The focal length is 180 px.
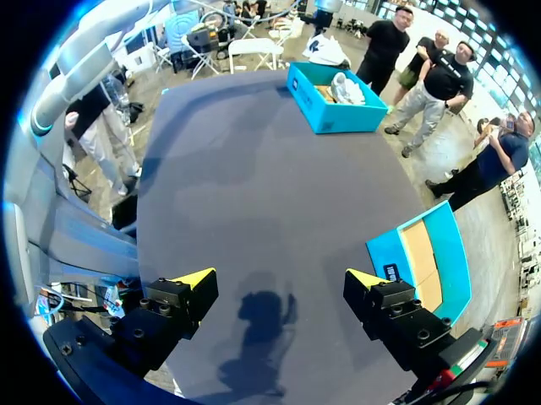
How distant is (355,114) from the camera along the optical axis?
1.748 ft

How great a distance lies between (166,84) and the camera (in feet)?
6.482

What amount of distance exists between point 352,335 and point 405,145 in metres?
2.384

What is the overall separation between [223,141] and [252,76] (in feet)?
1.684

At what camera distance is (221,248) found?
418mm

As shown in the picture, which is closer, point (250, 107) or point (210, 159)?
point (210, 159)

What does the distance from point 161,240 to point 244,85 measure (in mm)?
758

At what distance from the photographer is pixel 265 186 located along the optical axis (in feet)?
1.626

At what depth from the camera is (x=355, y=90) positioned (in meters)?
0.588

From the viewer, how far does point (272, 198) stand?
19.05 inches

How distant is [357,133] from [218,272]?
2.269ft

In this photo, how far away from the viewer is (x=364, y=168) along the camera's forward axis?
56.3 cm

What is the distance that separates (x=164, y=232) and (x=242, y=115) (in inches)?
19.59

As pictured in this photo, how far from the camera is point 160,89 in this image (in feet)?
6.330

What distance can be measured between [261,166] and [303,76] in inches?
15.85

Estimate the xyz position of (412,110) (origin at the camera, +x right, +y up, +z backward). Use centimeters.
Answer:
(150.8, 112.3, -140.2)

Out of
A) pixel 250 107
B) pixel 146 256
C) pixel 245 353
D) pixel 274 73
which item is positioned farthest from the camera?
pixel 274 73

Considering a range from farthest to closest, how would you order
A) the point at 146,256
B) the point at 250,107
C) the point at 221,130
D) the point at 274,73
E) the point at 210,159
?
the point at 274,73 > the point at 250,107 > the point at 221,130 > the point at 210,159 > the point at 146,256

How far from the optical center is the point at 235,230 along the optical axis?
1.442 ft

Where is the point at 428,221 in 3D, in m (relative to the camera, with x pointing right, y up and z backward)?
(0.527, -0.051, -0.476)

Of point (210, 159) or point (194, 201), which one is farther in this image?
point (210, 159)

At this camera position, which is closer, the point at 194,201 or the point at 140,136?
the point at 194,201

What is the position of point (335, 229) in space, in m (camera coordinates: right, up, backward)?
(0.145, -0.059, -0.468)
